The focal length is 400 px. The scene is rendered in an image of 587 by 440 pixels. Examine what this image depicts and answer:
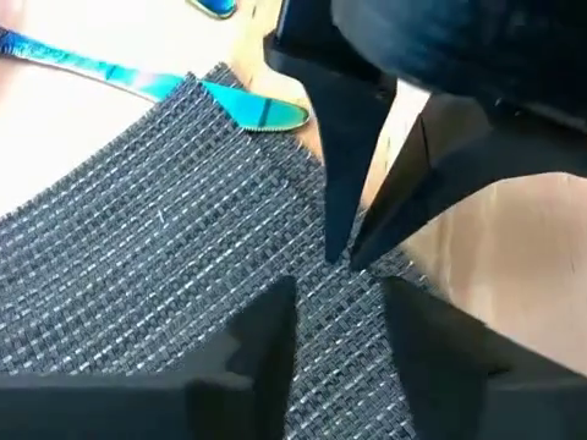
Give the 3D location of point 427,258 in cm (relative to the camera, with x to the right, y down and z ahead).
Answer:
(5.4, 1.6, 15.8)

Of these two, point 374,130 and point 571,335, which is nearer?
point 374,130

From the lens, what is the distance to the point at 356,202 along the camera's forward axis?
0.368ft

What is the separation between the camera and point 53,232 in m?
0.191

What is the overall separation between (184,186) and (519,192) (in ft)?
0.481

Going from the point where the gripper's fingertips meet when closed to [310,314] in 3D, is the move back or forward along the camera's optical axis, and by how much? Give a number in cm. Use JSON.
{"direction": "forward", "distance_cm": 4.9}

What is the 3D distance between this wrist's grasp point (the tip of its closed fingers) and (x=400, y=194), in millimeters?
32

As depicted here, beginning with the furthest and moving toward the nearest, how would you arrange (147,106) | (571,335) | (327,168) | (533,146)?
1. (147,106)
2. (571,335)
3. (327,168)
4. (533,146)

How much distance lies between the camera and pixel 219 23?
0.216 m

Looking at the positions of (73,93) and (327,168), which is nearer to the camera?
(327,168)

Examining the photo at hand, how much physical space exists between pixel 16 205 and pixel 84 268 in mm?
56

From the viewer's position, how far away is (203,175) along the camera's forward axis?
0.613 feet

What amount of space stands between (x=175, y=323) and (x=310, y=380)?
6.1 centimetres

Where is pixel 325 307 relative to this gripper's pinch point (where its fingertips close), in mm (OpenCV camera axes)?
(0, 15, 49)

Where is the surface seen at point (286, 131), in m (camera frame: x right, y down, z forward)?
(-0.003, -0.042, 0.188)

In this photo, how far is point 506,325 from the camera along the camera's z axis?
0.145 m

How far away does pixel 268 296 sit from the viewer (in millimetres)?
90

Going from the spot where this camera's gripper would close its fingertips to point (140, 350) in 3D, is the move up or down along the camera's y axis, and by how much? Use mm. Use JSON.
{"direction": "down", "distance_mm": 34}

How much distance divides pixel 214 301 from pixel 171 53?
13.7 cm

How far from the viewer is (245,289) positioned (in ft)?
0.546

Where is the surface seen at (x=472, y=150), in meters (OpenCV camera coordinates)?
(0.041, -0.016, 0.090)

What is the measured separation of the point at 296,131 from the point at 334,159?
8.9 centimetres

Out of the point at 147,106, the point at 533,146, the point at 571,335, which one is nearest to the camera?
the point at 533,146

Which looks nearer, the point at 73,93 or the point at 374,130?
the point at 374,130

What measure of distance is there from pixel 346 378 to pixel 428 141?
92 millimetres

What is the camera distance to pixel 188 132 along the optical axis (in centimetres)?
19.5

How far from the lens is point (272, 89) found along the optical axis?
0.645 feet
